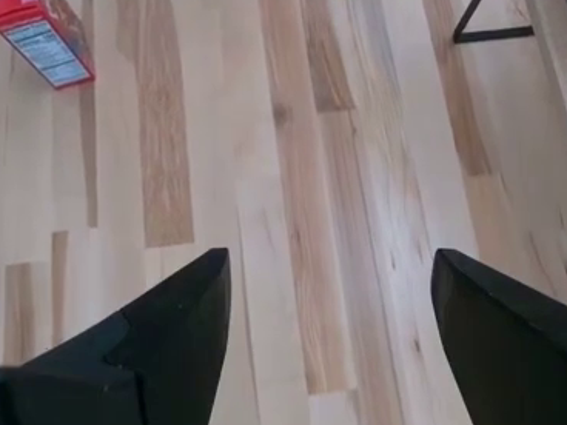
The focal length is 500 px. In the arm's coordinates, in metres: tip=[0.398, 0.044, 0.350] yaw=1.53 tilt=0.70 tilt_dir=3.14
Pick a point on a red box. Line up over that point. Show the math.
Red box: at (33, 19)
Spot straight below the gripper: (309, 338)
Gap right in the image ≈ -0.227 m
Gap up in the image ≈ 0.244 m
Image right, in the arm's axes = (cos(yaw), sin(yaw)) = (cos(1.53), sin(1.53)) = (0.041, 0.999)
Image up, in the arm's axes = (-sin(yaw), cos(yaw)) = (-0.999, 0.041)
Move = gap right · image right + gap up · image up = -0.227 · (0.041, 0.999) + 0.244 · (-0.999, 0.041) = (-0.253, -0.217) m
New position = tip + move = (0.398, 0.044) + (-0.253, -0.217) = (0.145, -0.173) m
Distance to move = √((-0.253)² + (-0.217)²) = 0.333 m
Lined up before the move (within 0.02 m)? 0.333 ≥ 0.02, so no
